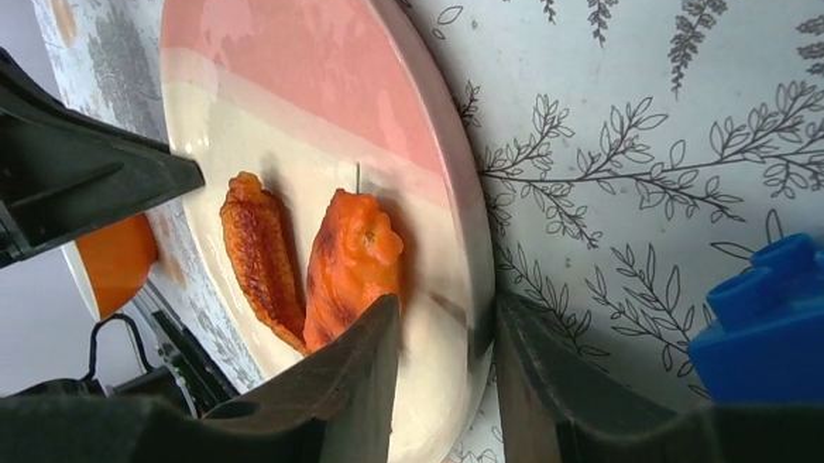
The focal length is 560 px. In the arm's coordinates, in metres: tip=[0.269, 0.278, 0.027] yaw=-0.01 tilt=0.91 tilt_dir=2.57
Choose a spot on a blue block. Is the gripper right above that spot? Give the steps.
Blue block: pixel (807, 331)
Where the gripper would land: (459, 300)
Error right in the picture: about 0.084 m
Error up in the picture: about 0.043 m (measured in the arm's xy plane; from this camera angle, the point appears below the landing spot)
Picture right, in the arm's axes = (cos(yaw), sin(yaw)) = (cos(-0.01), sin(-0.01)) = (1.000, -0.010)
Picture up, in the arm's axes = (-sin(yaw), cos(yaw)) = (0.010, 1.000)
Move = error right * picture right + error up * picture up = 0.084 * (1.000, -0.010) + 0.043 * (0.010, 1.000) = (0.084, 0.042) m
Goal = tip + move = (0.269, 0.278) + (0.084, 0.042) = (0.353, 0.320) m
Length of the move = sqrt(0.084^2 + 0.042^2) = 0.094 m
Lined up (within 0.02 m)? 0.094 >= 0.02, so no
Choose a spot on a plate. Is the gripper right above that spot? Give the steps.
Plate: pixel (302, 81)
Where the gripper would land: (459, 300)
Error right in the picture: about -0.073 m
Error up in the picture: about 0.049 m
Picture right, in the arm's axes = (cos(yaw), sin(yaw)) = (cos(-0.01), sin(-0.01)) = (1.000, -0.010)
Picture up, in the arm's axes = (-sin(yaw), cos(yaw)) = (0.010, 1.000)
Move = error right * picture right + error up * picture up = -0.073 * (1.000, -0.010) + 0.049 * (0.010, 1.000) = (-0.073, 0.050) m
Goal = tip + move = (0.269, 0.278) + (-0.073, 0.050) = (0.196, 0.328) m
Length of the move = sqrt((-0.073)^2 + 0.050^2) = 0.088 m
Lined up (within 0.02 m)? 0.088 >= 0.02, so no
